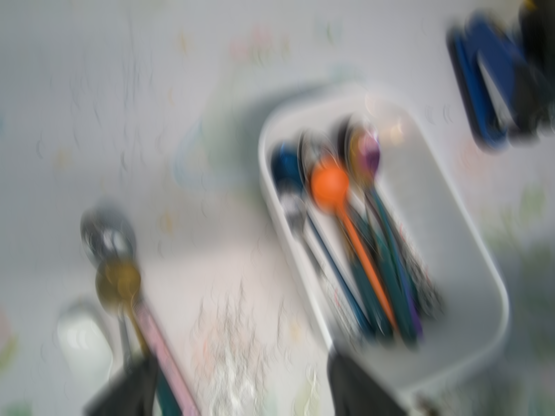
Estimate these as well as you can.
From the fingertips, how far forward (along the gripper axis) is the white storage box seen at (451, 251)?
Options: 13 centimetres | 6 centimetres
13 centimetres
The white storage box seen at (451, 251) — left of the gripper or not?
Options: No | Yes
No
